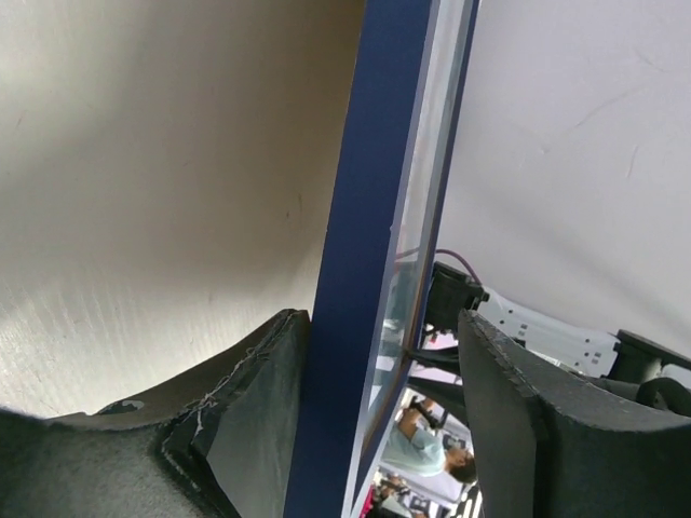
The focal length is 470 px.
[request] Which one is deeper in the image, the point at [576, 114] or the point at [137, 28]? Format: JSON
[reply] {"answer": "point at [576, 114]"}
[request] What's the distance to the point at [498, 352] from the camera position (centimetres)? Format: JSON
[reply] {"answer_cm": 10.1}
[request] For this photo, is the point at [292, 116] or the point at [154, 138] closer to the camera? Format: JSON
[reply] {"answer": "point at [154, 138]"}
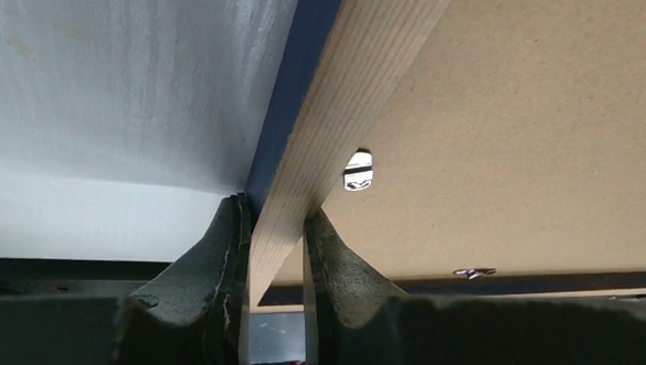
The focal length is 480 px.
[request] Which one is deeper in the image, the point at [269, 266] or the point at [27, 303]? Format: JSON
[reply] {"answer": "point at [269, 266]"}
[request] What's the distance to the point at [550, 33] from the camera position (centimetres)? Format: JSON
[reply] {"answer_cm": 10.8}
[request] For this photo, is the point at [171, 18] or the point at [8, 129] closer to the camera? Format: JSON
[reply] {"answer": "point at [171, 18]"}
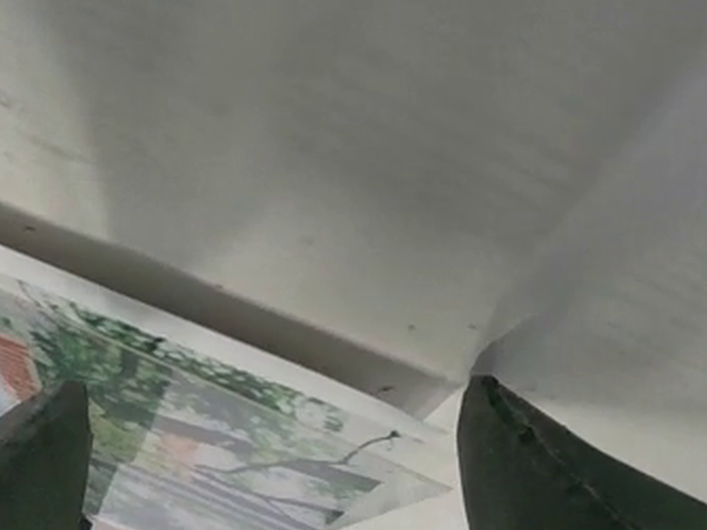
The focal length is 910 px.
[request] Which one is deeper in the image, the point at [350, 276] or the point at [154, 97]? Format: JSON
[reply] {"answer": "point at [350, 276]"}
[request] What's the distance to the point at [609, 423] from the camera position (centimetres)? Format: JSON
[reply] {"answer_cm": 15.3}
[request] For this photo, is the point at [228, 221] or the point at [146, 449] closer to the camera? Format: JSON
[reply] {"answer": "point at [228, 221]"}
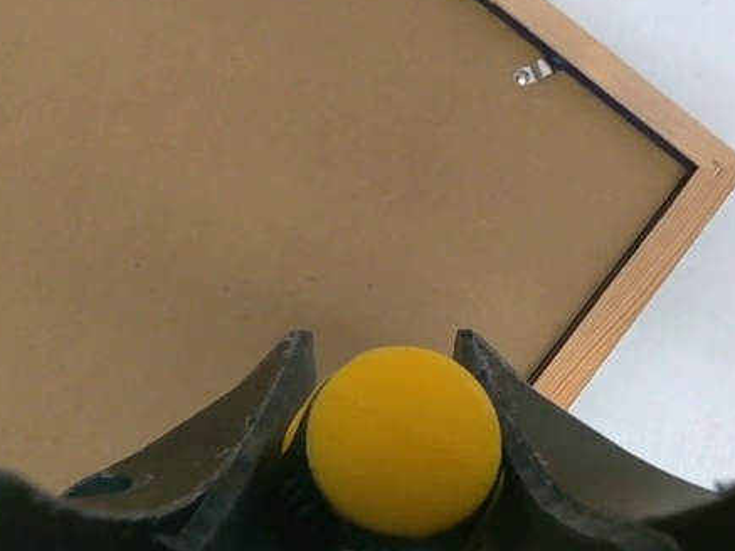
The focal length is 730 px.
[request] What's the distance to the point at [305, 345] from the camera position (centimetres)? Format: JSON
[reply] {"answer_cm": 13.1}
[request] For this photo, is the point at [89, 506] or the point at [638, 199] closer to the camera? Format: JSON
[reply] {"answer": "point at [89, 506]"}
